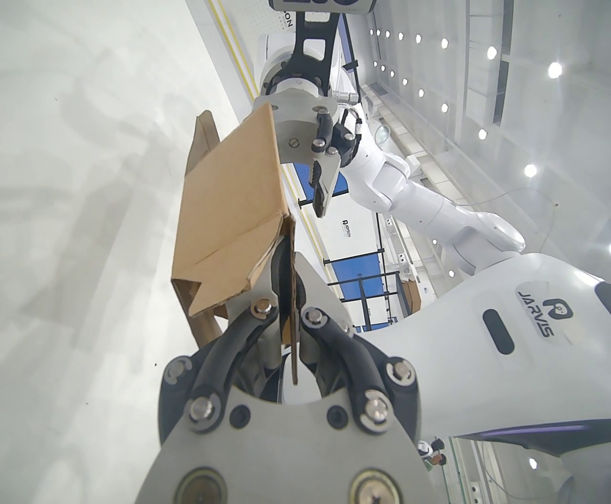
Q: Which is the more distant of the spot at (195,16) and the spot at (152,249)?
[1] the spot at (195,16)
[2] the spot at (152,249)
A: 1
Q: What's the range from the camera to the spot at (466,180)?
[1] 455 cm
[2] 211 cm
A: 1
Q: How far is the spot at (195,16) away from the spot at (514,116)?
[1] 47 cm
[2] 453 cm
[3] 213 cm
[4] 101 cm
A: 2
Q: What depth would a depth sensor at the camera report for the spot at (444,374)?
[1] 9 cm
[2] 69 cm
[3] 35 cm
[4] 18 cm
A: 3
Q: I want to know how far the spot at (514,116) is from the camera.
[1] 325 cm
[2] 853 cm
[3] 526 cm
A: 1
Q: i need the depth for the spot at (329,251)
[1] 399 cm
[2] 183 cm
A: 1
Q: Is the spot at (311,227) at less than 930 cm from the camera?
[1] Yes
[2] No
A: 1
